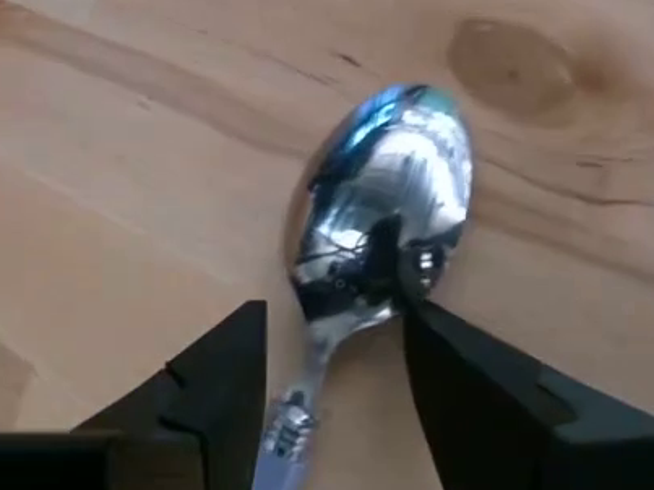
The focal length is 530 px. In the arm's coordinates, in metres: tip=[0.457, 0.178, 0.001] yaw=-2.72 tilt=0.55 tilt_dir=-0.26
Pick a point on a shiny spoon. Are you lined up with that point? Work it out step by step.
Shiny spoon: at (390, 200)
Going straight down, the gripper lands at: (344, 319)
Error right in the picture ≈ 0.011 m
Error up in the picture ≈ 0.025 m
Picture right, in the arm's axes = (cos(yaw), sin(yaw)) = (cos(-2.72), sin(-2.72)) = (-0.912, -0.409)
Picture up, in the arm's axes = (-sin(yaw), cos(yaw)) = (0.409, -0.912)
Move = error right × picture right + error up × picture up = 0.011 × (-0.912, -0.409) + 0.025 × (0.409, -0.912) = (0.000, -0.027) m
Goal = tip + move = (0.457, 0.178) + (0.000, -0.027) = (0.457, 0.151) m
Length of the move = √(0.000² + (-0.027)²) = 0.027 m
Lined up (within 0.02 m)? 0.027 ≥ 0.02, so no
